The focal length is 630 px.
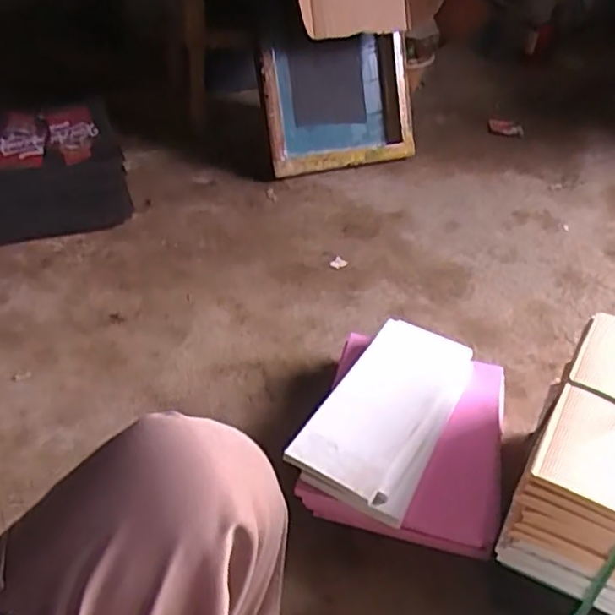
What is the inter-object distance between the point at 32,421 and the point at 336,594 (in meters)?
0.49

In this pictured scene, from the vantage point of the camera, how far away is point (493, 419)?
826 millimetres

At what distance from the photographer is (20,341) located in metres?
0.99

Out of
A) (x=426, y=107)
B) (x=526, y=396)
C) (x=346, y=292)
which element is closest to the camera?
(x=526, y=396)

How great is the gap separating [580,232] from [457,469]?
0.81 metres

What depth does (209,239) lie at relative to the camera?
4.001 ft

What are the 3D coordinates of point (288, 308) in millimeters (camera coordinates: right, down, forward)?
(-32, 2, 1081)

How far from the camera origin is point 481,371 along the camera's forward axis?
88.8cm

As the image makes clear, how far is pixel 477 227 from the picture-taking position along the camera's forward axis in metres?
1.34

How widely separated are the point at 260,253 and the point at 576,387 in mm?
660

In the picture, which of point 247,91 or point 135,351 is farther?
point 247,91

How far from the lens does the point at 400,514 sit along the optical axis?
71.0 centimetres

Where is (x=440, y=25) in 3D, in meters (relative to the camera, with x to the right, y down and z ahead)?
(0.437, -0.925, 2.084)

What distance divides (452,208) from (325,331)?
51.7 centimetres

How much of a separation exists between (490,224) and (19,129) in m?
0.98

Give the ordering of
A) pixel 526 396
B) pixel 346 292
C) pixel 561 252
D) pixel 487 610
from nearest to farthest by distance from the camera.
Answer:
pixel 487 610 → pixel 526 396 → pixel 346 292 → pixel 561 252

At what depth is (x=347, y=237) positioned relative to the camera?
4.178ft

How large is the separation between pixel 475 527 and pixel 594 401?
19.6 cm

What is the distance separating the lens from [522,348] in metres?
1.06

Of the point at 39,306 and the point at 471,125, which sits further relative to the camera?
the point at 471,125

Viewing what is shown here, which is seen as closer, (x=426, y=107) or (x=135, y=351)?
(x=135, y=351)

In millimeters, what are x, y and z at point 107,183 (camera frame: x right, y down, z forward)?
(-376, -233, 1195)

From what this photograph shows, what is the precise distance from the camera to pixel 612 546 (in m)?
0.57
